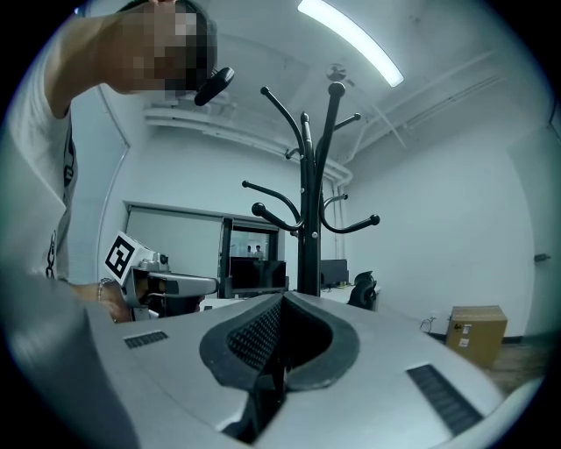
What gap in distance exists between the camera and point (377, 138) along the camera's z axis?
77.18 inches

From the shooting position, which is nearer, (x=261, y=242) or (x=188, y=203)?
(x=188, y=203)

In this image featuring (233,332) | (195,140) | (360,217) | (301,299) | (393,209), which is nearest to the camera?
(233,332)

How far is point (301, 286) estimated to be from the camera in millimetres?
251

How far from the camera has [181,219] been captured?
4.819ft

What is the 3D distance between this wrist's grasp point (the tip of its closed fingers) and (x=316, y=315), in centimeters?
4.7

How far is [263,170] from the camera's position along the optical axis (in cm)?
198.7

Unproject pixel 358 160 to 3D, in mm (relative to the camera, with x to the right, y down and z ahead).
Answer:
(1575, -1327, 2427)

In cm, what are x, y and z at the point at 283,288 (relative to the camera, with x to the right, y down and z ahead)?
(0.3, 81.4, 158.0)

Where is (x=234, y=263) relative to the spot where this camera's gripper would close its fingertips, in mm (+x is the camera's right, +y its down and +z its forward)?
(-536, 389, 1286)

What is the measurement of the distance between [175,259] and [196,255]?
0.28m

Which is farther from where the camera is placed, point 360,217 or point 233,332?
point 360,217

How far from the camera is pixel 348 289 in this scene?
1929 millimetres

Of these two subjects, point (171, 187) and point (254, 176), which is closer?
point (171, 187)

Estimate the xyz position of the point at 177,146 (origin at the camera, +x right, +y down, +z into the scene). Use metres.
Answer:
(-1.518, -1.117, 1.439)

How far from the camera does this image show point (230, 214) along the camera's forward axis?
1.70 metres

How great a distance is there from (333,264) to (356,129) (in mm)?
2577

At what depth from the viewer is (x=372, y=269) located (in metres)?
1.98

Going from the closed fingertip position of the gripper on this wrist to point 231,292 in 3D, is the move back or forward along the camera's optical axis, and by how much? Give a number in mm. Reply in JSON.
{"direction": "forward", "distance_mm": 1252}

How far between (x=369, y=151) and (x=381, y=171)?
55.4 cm

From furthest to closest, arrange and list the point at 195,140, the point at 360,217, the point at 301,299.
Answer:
1. the point at 360,217
2. the point at 195,140
3. the point at 301,299

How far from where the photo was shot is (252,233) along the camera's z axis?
2.07 metres

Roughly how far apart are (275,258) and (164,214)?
1735mm

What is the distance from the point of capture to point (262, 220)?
1937 mm

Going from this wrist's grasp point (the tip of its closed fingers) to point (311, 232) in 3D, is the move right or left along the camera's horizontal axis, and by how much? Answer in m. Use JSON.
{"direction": "right", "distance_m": 0.063}

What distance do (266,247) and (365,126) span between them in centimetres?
280.7

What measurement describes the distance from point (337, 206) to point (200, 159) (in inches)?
100.22
